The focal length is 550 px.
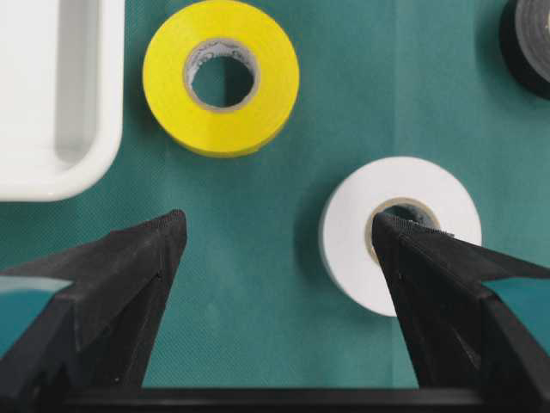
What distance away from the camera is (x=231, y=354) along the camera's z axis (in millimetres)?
264

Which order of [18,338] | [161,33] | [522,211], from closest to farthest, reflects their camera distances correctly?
[18,338] → [161,33] → [522,211]

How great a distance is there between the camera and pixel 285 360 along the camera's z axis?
0.265 meters

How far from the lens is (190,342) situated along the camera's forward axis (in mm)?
263

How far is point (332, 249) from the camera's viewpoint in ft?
0.839

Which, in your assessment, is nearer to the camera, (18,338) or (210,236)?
(18,338)

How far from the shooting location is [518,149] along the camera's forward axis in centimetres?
28.1

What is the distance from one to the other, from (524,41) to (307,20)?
108mm

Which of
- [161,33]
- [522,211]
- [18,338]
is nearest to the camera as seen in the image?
[18,338]

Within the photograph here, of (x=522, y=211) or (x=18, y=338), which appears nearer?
(x=18, y=338)

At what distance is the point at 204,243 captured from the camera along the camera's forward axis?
268 millimetres

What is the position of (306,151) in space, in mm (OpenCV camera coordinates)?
(20, -26, 275)

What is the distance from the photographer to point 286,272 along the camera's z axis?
269 mm

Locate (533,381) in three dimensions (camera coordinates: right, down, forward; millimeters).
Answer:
(39, 26, 78)

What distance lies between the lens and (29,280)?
0.339ft

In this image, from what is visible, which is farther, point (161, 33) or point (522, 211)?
point (522, 211)

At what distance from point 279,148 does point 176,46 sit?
0.228 feet

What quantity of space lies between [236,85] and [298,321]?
12.1 centimetres

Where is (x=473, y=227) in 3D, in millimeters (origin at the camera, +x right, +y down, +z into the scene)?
(98, 12, 258)

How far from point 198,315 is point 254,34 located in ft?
0.450

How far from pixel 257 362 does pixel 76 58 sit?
0.576ft

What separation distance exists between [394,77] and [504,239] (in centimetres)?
9.9

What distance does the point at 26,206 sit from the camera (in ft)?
0.865
